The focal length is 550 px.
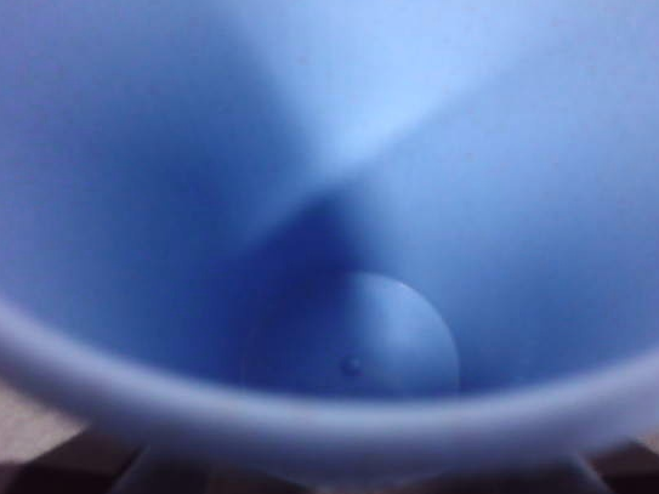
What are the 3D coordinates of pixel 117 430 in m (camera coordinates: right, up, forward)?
(-0.022, -0.019, 0.057)

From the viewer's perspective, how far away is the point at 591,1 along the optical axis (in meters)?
0.075

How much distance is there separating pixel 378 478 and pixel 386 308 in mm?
62

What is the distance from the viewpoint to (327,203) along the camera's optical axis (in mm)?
123

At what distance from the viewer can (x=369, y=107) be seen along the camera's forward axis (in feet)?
0.344

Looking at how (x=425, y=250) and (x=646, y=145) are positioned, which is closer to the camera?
(x=646, y=145)

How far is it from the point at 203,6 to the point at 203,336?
0.058m

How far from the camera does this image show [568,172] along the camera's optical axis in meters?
0.087

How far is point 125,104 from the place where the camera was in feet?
0.277

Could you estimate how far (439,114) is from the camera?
0.102 meters

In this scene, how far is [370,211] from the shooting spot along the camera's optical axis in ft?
0.406

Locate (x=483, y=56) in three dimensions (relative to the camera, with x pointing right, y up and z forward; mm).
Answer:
(26, 32, 91)

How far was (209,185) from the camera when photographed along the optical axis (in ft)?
0.340

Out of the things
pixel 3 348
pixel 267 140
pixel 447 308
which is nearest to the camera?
pixel 3 348

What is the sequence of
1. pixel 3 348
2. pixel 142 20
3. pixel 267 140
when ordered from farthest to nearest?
pixel 267 140, pixel 142 20, pixel 3 348

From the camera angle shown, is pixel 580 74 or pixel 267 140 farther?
pixel 267 140

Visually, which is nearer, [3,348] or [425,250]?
[3,348]

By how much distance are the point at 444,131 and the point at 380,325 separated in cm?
5.2

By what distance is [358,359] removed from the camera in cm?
13.1

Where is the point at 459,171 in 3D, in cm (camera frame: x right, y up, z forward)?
(2.5, 1.5, 10.6)

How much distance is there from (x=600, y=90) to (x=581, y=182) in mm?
14

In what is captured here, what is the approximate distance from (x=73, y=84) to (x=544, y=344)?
0.081 meters
